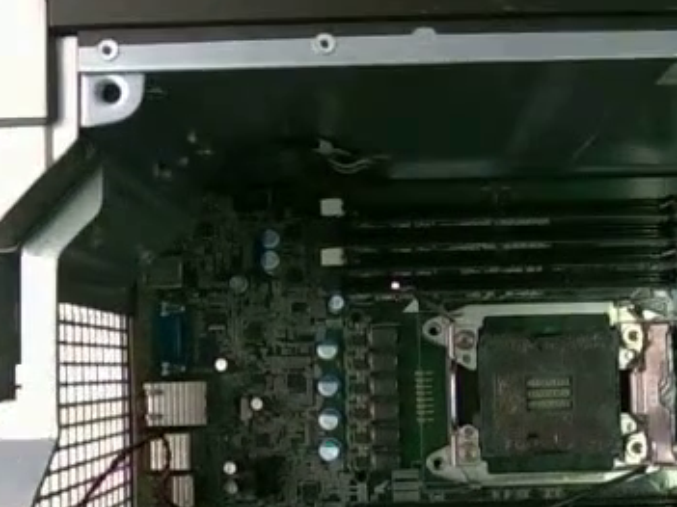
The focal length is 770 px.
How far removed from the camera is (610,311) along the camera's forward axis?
315mm

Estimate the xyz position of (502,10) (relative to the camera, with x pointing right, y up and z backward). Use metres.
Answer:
(0.038, 0.055, -0.180)

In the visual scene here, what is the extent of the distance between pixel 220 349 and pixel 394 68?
174 mm

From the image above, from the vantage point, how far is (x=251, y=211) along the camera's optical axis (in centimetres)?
33.2

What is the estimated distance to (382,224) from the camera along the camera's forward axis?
325 millimetres

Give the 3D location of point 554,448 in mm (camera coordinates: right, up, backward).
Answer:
(90, -81, -306)

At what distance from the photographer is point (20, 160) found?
0.604 ft

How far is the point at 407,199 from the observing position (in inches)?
12.89

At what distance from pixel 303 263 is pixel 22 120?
159 millimetres

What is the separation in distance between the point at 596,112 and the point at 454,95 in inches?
2.48

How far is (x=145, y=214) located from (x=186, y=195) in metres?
0.03

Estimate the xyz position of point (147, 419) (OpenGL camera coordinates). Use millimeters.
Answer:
(-73, -64, -292)

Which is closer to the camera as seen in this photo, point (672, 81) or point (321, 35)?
point (321, 35)

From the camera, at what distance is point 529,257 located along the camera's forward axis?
320mm

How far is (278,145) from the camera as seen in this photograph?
279 millimetres

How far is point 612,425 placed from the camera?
305 millimetres

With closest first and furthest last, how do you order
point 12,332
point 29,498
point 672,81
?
point 29,498 < point 12,332 < point 672,81

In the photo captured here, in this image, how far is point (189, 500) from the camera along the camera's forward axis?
0.984ft

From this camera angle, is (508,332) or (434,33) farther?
(508,332)

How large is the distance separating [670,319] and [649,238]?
35 mm

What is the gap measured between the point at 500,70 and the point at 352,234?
0.468 feet

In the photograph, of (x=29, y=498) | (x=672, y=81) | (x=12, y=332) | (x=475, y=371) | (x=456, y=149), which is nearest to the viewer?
(x=29, y=498)

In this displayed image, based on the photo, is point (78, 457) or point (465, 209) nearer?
point (78, 457)
